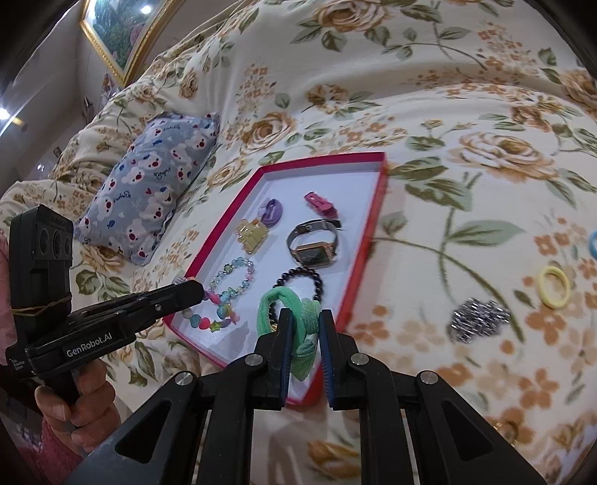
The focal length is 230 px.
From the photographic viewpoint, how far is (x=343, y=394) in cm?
6.7

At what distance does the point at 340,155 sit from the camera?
29.5cm

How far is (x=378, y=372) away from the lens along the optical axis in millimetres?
72

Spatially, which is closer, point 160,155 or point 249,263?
point 249,263

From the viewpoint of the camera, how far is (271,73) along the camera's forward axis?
17.71 inches

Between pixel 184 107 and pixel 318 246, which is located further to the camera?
pixel 184 107

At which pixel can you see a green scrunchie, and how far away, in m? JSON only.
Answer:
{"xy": [294, 309], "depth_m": 0.121}

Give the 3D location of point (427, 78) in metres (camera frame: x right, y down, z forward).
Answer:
(0.260, -0.369, 0.318)

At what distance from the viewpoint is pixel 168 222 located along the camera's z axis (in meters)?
0.600

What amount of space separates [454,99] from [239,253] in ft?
1.534

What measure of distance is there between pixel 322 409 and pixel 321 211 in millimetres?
202

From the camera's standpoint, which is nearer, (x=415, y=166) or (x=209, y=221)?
(x=415, y=166)

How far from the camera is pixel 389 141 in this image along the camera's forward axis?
1.032 feet

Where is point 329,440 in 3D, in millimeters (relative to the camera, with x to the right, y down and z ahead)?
(18, 125, 118)

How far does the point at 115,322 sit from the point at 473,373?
218mm

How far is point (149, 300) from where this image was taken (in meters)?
0.131

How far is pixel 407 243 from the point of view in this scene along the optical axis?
0.201 metres

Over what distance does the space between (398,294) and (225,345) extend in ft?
0.585

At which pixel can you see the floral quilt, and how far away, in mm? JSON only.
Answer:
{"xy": [466, 179], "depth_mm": 205}
